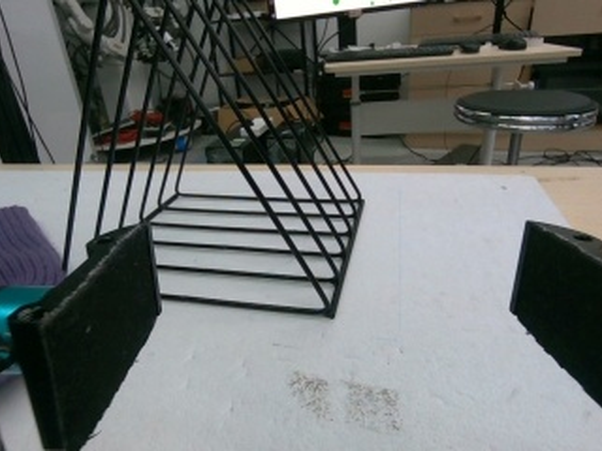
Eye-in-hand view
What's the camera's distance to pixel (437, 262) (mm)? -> The depth is 278mm.
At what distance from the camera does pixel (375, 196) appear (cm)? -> 38.2cm, roughly.
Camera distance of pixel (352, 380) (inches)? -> It's 7.6in away.
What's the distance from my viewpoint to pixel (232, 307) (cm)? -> I'd say 25.0cm.
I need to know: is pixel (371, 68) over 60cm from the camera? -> yes
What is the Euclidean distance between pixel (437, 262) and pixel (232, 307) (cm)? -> Around 13.9cm, point to point.
